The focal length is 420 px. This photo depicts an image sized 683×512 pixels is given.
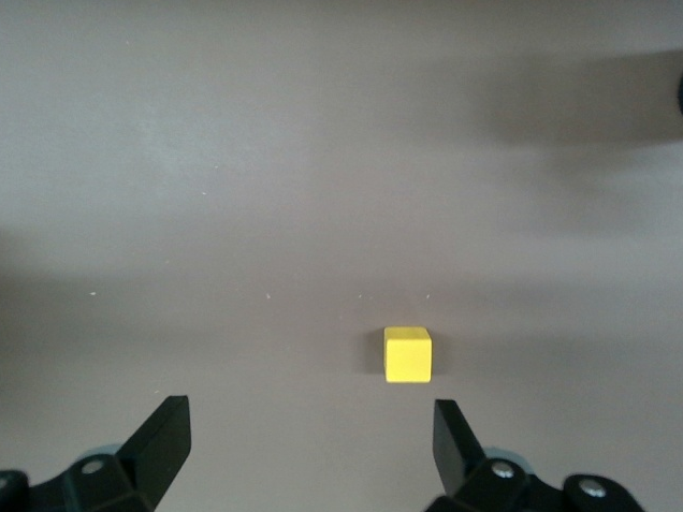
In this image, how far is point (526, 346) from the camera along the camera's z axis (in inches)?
19.42

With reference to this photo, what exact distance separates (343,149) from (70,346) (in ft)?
1.399

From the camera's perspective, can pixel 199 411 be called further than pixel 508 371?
Yes

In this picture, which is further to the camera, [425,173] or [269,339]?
[269,339]

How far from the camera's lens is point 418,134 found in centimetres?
46.9

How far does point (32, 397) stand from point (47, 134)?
13.39 inches

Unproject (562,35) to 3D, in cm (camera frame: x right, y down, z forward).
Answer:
(23.9, -23.9, 44.6)

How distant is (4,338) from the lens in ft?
1.752

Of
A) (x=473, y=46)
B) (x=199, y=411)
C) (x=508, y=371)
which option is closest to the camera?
(x=473, y=46)

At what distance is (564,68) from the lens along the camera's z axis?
1.476 feet

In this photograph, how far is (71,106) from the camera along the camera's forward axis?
19.23 inches

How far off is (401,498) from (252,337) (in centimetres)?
28.3

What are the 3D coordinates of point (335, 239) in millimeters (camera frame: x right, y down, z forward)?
(-7, -19, 490)

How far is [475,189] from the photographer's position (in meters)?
0.473

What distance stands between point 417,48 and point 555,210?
0.240 metres

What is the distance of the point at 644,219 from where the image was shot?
0.465 m

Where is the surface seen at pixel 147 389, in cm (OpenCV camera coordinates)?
(-24.9, 17.1, 53.1)

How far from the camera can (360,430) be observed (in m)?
0.521

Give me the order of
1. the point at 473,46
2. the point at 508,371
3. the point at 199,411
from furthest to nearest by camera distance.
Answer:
the point at 199,411 > the point at 508,371 > the point at 473,46

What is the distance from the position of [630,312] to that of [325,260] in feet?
1.190

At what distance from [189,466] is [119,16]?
55.8 cm

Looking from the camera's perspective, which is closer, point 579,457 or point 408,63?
point 408,63

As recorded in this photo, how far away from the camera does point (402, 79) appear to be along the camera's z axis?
462 mm
